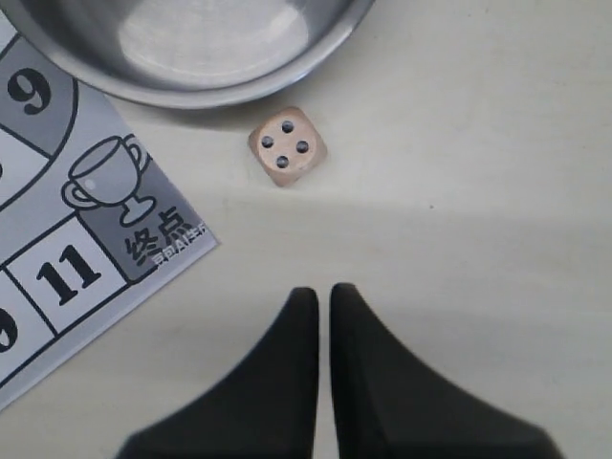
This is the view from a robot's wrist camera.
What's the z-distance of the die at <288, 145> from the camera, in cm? It's roughly 21 centimeters from the lens.
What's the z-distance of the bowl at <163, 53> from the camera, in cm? It's roughly 24 centimeters from the lens.
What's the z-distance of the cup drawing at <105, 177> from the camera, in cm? It's roughly 24 centimeters from the lens.
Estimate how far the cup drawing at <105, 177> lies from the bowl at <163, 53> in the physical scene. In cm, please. It comes to 7 centimeters.
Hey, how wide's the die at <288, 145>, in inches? 1 inch
